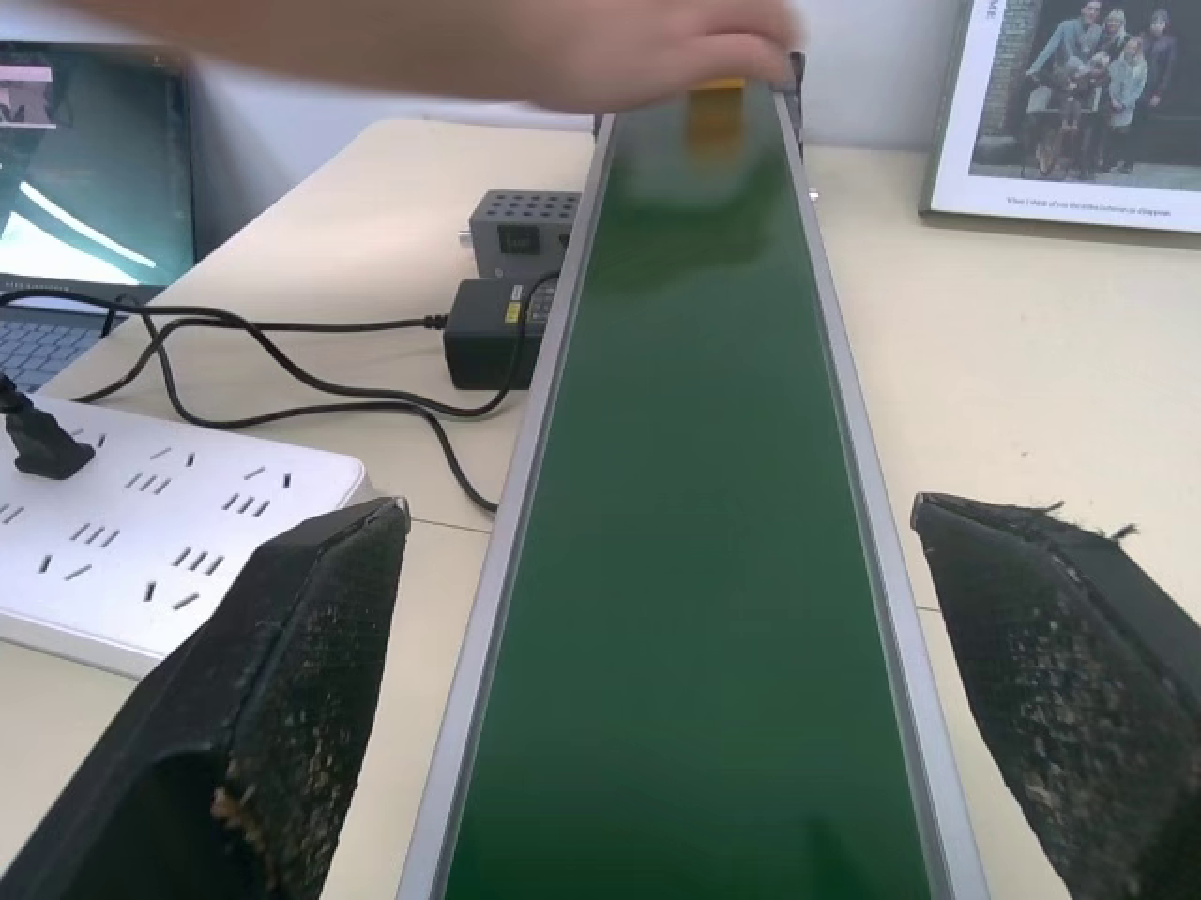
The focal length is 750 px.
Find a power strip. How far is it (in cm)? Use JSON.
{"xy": [171, 544], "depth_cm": 25.0}
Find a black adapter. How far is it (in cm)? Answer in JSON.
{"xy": [492, 336], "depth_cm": 33.0}
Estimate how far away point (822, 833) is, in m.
0.133
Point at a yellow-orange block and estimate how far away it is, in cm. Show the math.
Location: (714, 113)
Endpoints: (685, 118), (742, 120)
Span in the image = √((742 - 685)² + (120 - 118)²) = 57 px
True span ≈ 3.0 cm
Depth = focal length · true span / span in the image = 750 · 3.0 / 57 = 39.5 cm
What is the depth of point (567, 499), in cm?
19.5
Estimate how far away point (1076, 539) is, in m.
0.076
